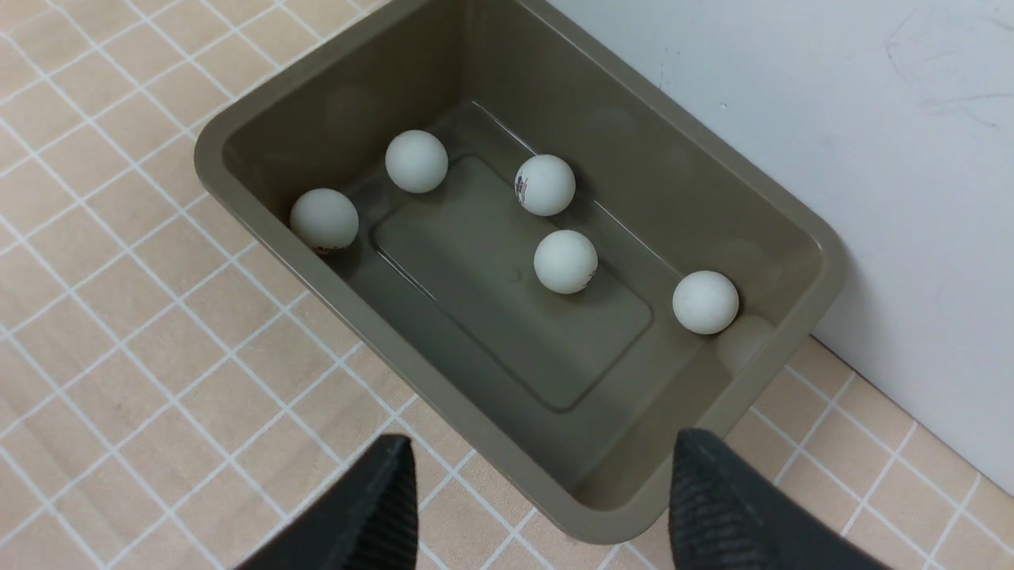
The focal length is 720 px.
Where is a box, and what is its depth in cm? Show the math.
Position in the image: (262, 229)
Edges: (307, 55), (741, 416)
Span in the image = √((741 − 307)² + (416 − 55)²) = 565 px
Physical span ≈ 30.8 cm
Distance = focal length × physical span ÷ span in the image = 720 × 30.8 ÷ 565 = 39.2 cm
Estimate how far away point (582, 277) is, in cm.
44.5
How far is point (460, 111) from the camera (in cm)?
51.8
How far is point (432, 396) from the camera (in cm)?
33.5
